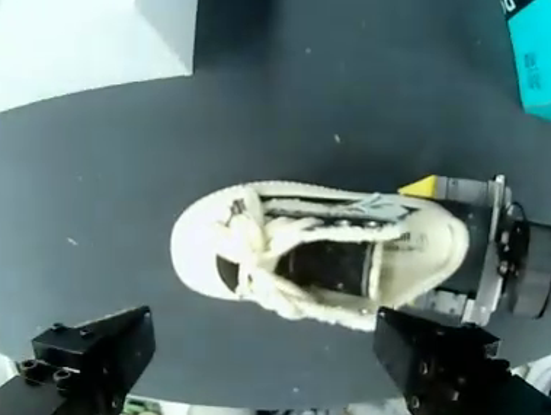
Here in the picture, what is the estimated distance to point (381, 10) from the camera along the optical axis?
26.0 centimetres

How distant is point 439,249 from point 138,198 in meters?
0.294

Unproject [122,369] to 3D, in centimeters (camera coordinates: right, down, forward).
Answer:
(-4.7, 5.1, 7.8)

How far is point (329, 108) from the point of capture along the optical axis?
0.274 meters

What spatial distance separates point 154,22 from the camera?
0.157m

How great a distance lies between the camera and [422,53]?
267 mm

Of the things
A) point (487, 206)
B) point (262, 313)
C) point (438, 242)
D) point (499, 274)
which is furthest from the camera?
point (262, 313)

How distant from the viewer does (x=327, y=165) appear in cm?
28.0

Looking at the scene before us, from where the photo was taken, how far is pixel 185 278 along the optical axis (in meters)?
0.244

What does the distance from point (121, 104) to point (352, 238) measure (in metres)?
0.247

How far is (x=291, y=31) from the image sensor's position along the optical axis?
0.862ft

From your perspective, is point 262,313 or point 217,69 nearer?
point 217,69

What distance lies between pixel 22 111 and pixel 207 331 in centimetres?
33.7

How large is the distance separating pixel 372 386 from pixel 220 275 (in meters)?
0.242

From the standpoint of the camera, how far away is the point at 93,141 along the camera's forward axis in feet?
0.887

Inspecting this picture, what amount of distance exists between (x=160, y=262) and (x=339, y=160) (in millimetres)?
199

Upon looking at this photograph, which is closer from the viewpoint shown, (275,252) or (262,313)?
(275,252)

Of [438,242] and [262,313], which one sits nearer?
[438,242]

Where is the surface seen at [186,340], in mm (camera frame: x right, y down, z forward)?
(-94, 142, 299)

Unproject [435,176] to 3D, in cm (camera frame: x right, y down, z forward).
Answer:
(14.2, -2.7, 24.6)

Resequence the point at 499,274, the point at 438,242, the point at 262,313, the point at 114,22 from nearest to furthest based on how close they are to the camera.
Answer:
the point at 114,22 → the point at 499,274 → the point at 438,242 → the point at 262,313

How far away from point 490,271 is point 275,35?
11.31 inches

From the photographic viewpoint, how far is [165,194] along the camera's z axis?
0.279 meters
